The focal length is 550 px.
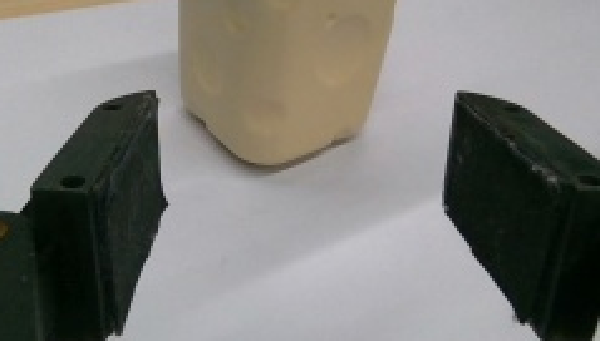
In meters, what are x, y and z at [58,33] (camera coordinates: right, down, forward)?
(-0.158, -0.089, 0.342)

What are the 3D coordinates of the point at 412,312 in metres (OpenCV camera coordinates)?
(0.042, 0.053, 0.212)

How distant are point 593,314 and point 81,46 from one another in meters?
0.325

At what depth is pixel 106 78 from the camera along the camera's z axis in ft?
1.009

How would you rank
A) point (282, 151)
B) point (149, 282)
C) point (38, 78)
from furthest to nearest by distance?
point (38, 78), point (282, 151), point (149, 282)

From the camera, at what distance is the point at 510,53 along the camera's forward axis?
1.301 ft

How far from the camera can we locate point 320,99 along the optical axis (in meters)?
0.245

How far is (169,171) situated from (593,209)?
0.673 feet

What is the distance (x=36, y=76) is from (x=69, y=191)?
0.266 m

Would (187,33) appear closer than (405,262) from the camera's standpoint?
No

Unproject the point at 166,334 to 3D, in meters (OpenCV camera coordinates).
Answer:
(-0.046, 0.057, 0.190)

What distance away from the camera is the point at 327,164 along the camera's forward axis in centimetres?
27.3

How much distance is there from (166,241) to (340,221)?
7.5 cm

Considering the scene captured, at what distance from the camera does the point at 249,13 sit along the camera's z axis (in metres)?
0.209

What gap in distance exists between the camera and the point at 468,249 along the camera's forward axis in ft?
0.791

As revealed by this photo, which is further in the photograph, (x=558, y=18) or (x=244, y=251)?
(x=558, y=18)

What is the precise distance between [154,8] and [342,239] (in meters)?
0.245

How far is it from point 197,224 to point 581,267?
174 millimetres

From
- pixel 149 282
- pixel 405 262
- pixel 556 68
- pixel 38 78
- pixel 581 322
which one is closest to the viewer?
pixel 581 322

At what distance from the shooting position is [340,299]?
212 mm

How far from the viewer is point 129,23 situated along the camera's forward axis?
36.4 centimetres

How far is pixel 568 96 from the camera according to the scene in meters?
0.358

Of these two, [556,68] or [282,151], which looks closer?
[282,151]
